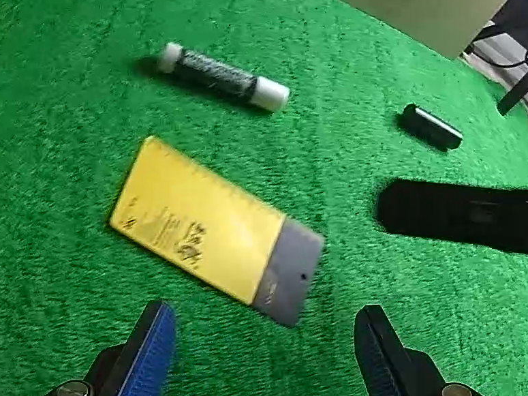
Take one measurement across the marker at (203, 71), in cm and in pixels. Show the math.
Physical size ≈ 7.3 cm
Opposite edges: (157, 54), (286, 104)
Size in pixels = √((286 - 157)² + (104 - 54)²) = 138 px
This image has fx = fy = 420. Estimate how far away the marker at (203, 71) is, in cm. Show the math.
Depth = focal length · physical size / size in pixels = 420 · 7.3 / 138 = 22.2 cm
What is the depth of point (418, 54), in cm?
35.6
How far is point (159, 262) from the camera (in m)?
0.163
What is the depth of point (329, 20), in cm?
30.7
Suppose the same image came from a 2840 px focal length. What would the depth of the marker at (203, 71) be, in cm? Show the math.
Depth = focal length · physical size / size in pixels = 2840 · 7.3 / 138 = 150.2 cm
